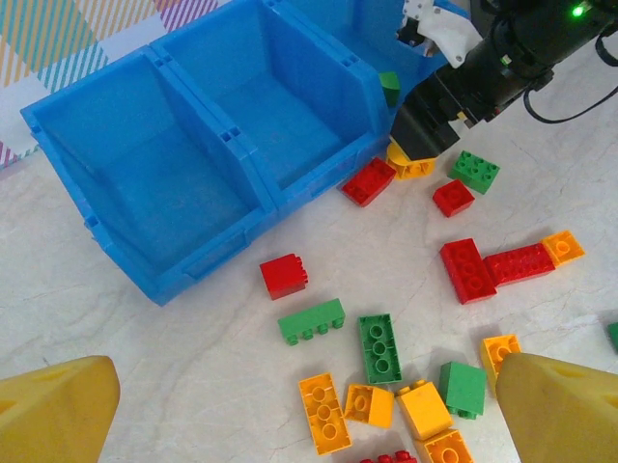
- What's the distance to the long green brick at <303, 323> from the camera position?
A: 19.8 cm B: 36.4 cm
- B: 36.4 cm
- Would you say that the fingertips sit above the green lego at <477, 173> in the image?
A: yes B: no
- B: no
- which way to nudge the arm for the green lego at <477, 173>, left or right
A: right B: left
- A: right
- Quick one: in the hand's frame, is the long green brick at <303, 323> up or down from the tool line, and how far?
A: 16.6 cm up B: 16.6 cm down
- B: 16.6 cm down
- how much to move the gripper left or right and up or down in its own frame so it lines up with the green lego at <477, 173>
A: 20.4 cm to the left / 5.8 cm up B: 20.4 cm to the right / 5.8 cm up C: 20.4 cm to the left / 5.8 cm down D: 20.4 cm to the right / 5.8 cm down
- D: 20.4 cm to the right / 5.8 cm down
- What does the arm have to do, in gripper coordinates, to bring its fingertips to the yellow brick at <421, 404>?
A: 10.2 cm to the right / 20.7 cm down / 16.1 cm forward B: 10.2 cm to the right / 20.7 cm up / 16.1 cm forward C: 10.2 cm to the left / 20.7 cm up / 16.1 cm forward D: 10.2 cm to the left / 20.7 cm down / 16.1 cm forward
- A: 10.2 cm to the right / 20.7 cm down / 16.1 cm forward
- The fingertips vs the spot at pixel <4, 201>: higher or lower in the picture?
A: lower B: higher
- A: lower
